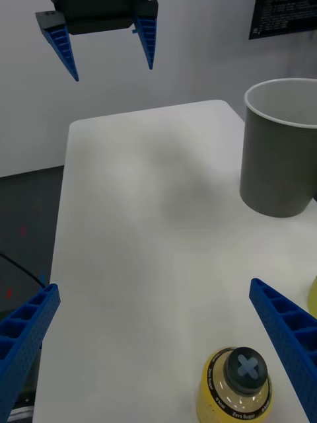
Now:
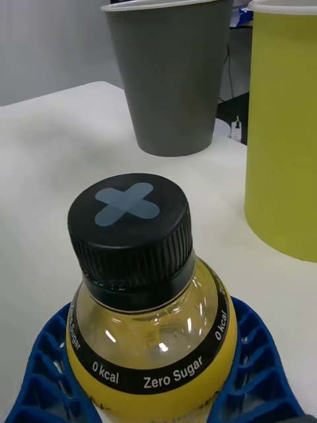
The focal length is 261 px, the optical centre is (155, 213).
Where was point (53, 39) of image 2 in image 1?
[188, 34]
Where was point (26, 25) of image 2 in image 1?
[169, 21]
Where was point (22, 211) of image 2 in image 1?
[143, 230]
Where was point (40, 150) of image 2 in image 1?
[161, 172]
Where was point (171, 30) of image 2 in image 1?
[296, 140]
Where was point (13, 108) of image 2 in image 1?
[144, 115]
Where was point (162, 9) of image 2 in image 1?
[293, 127]
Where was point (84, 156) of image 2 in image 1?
[194, 191]
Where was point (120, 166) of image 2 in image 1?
[220, 211]
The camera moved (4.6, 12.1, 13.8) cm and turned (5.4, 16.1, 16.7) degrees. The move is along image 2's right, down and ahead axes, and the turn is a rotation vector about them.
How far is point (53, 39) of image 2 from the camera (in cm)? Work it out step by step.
In image 1: (188, 34)
Lens distortion: too large to triangulate
Depth by eye ≈ 153.0 cm
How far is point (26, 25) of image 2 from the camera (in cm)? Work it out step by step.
In image 1: (169, 21)
Lens distortion: too large to triangulate
Depth by eye ≈ 142.9 cm
